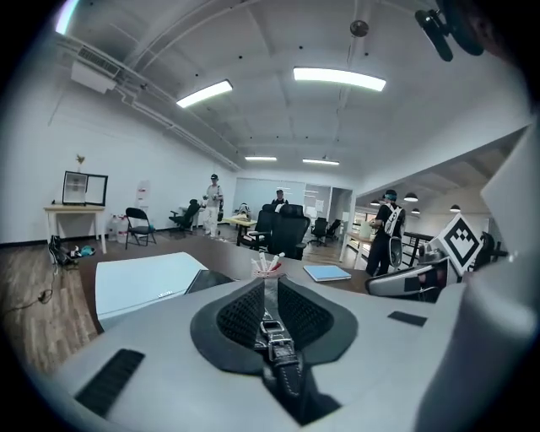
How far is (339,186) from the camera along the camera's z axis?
481.3 cm

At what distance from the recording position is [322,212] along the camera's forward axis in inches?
198.96

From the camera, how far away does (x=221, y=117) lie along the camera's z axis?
11.099 feet

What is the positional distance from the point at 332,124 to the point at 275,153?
2696 millimetres

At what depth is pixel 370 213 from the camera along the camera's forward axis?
16.919ft

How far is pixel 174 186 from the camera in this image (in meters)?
3.078

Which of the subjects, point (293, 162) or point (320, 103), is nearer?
point (320, 103)

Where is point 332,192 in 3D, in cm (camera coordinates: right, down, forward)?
(268.3, -100.1, 518.3)

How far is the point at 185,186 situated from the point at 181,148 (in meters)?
1.166

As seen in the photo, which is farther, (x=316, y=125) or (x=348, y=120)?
(x=316, y=125)

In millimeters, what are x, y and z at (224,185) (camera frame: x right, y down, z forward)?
(-2042, -1327, 5252)

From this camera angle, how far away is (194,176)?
12.312 ft

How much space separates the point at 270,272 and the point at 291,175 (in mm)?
5301

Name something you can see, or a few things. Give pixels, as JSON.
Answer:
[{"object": "metal buckle", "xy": [276, 342]}]

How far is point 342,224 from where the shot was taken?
5.081 m

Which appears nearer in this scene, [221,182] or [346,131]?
[346,131]

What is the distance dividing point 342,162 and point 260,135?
3.503 metres

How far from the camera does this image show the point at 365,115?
2.302 m
